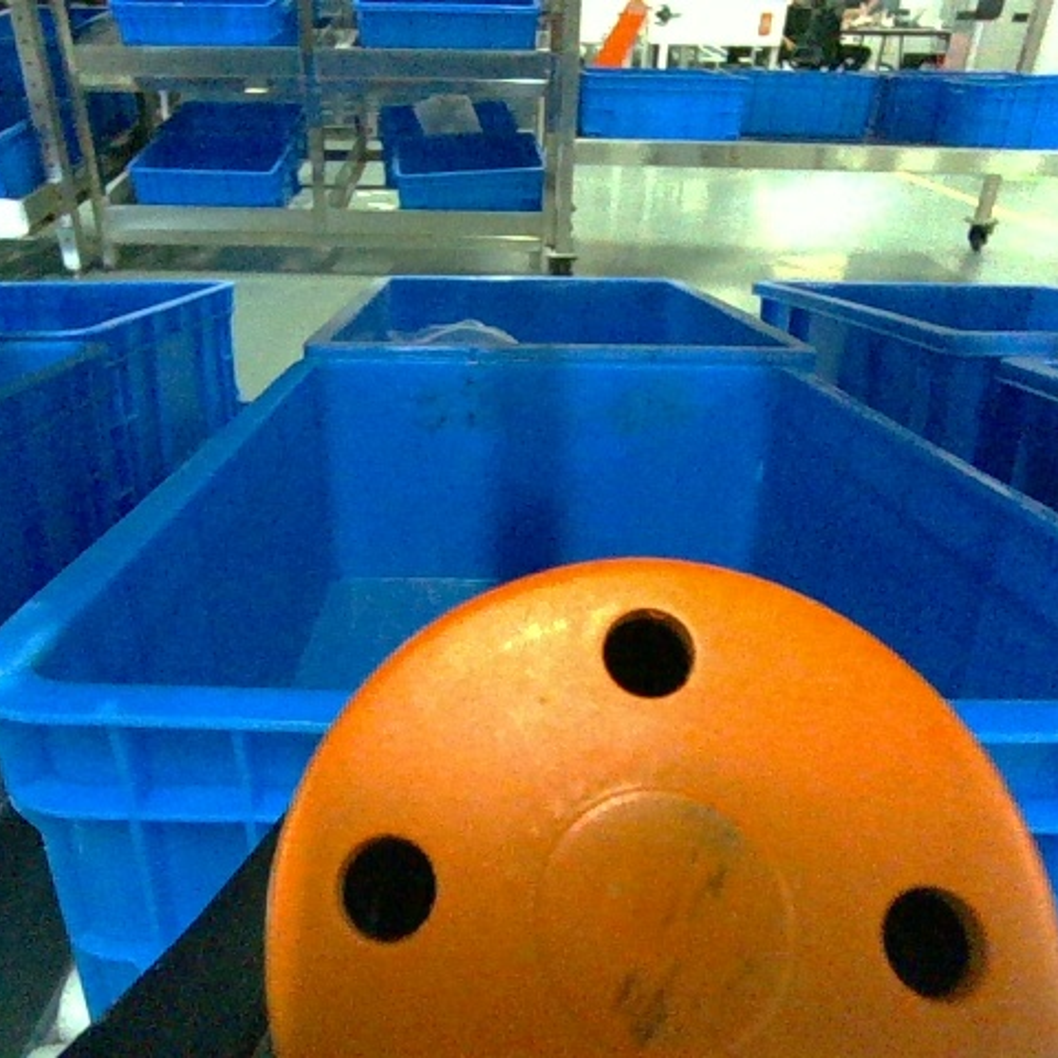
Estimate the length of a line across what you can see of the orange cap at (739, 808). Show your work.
Real size ≈ 5.6 cm
Endpoints: (292, 808), (1017, 808)
Size in the image = 1017 − 292 = 725 px
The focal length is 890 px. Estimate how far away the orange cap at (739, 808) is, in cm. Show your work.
Distance from the camera = focal length × real size ÷ size in the image = 890 × 5.6 ÷ 725 = 6.9 cm
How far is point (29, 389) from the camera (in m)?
0.498
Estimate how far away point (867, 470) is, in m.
0.448
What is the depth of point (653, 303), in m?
1.026
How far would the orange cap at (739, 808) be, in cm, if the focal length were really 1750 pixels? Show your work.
Distance from the camera = focal length × real size ÷ size in the image = 1750 × 5.6 ÷ 725 = 13.5 cm
